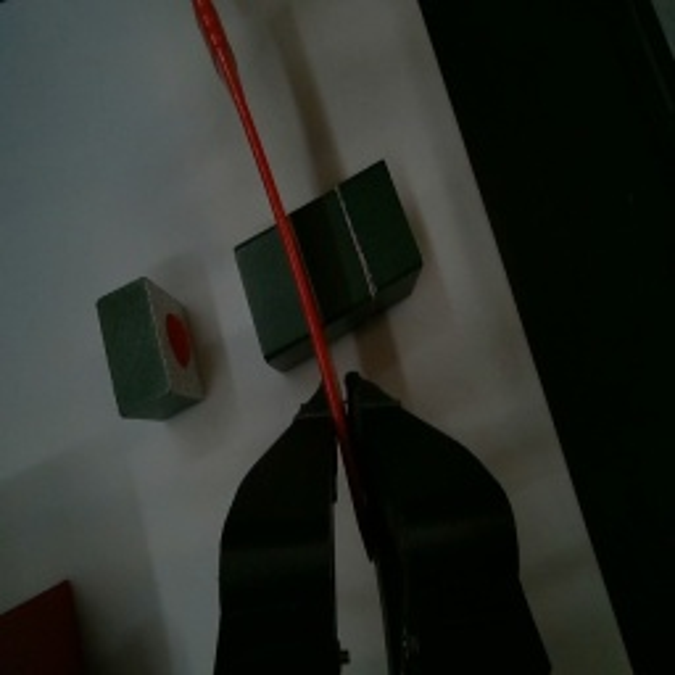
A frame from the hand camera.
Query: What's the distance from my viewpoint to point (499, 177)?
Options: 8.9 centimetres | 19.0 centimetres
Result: 19.0 centimetres
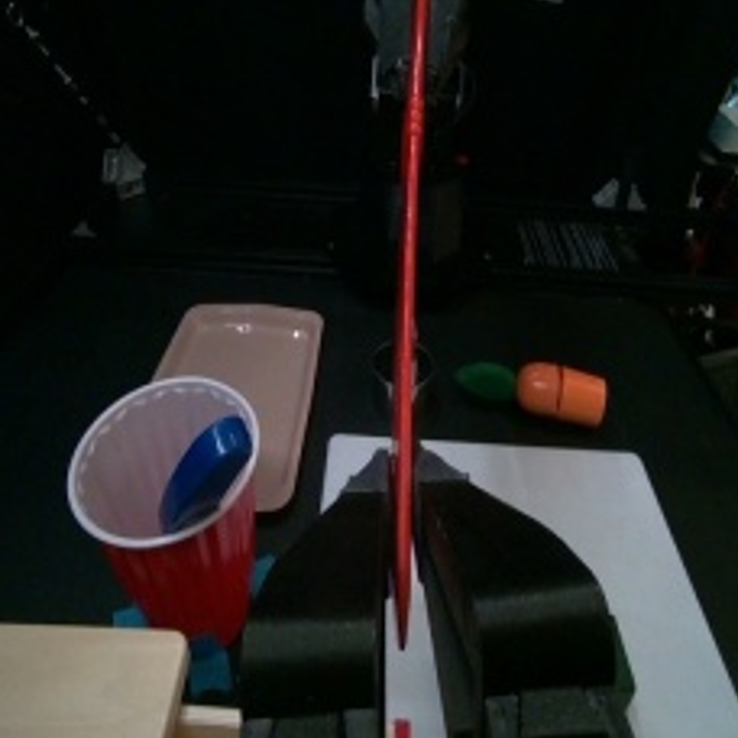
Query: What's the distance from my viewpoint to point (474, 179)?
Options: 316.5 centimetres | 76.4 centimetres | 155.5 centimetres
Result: 76.4 centimetres
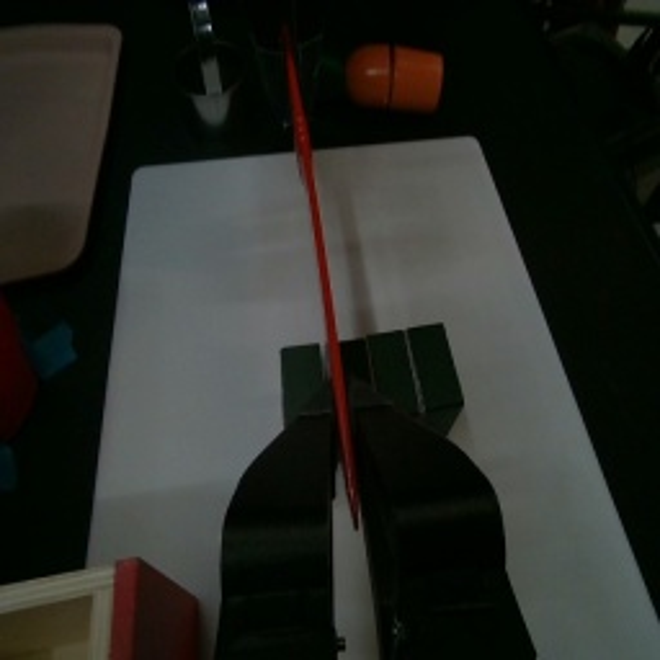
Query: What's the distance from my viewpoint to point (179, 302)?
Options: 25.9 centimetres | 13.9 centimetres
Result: 25.9 centimetres
